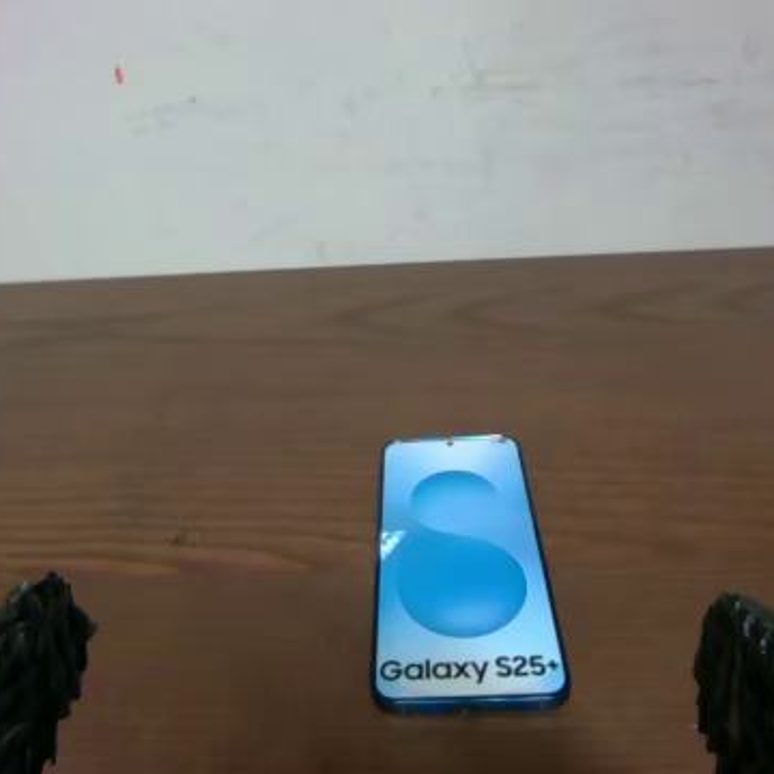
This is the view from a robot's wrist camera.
Does the phone near [467, 633] appear on the left or right relative to the tool tip?
Right
How much reach is still needed along the approach axis to get level with the phone near [467, 633]? [inches]
5.4 in
